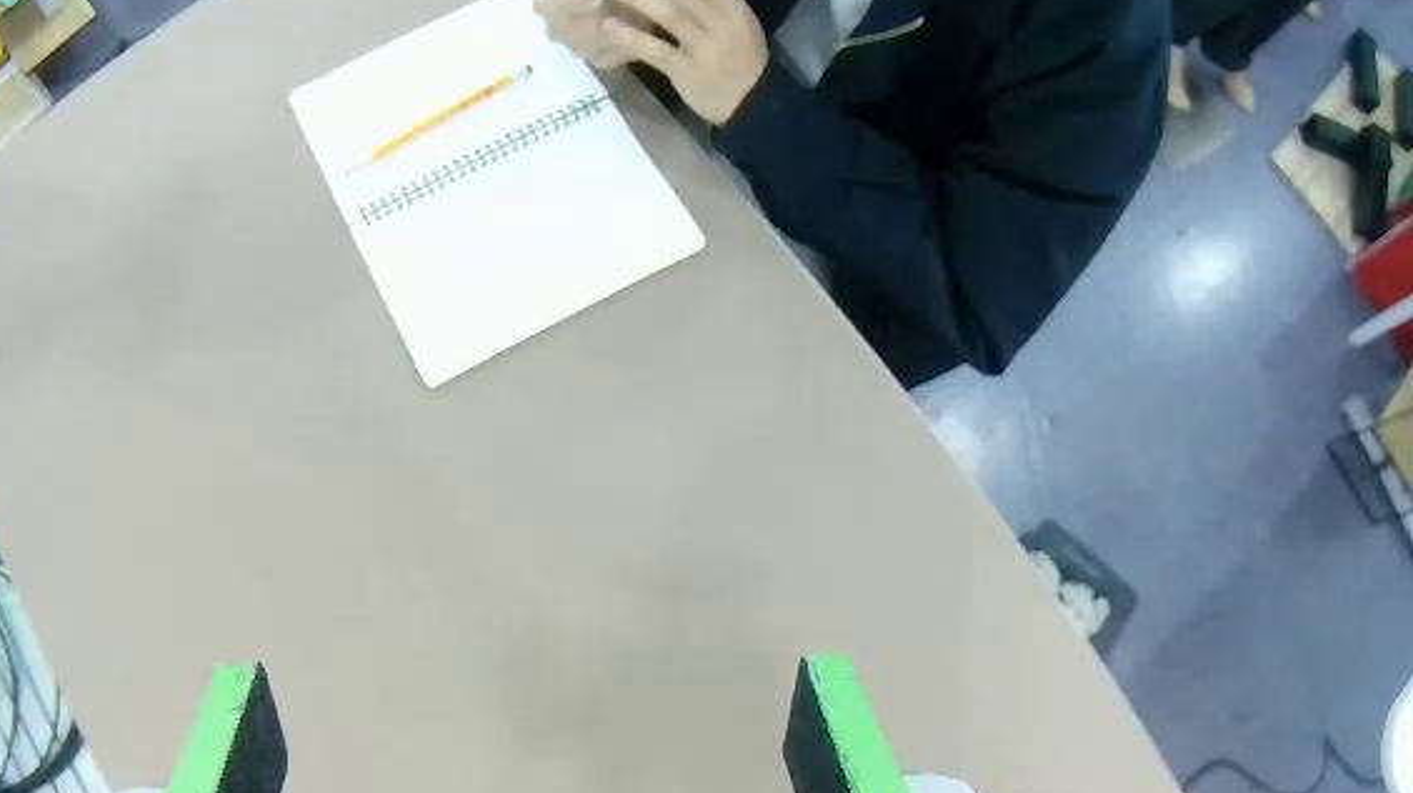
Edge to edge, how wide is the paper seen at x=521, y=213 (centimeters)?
20.9 cm
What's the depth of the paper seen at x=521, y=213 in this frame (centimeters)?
61.3 cm
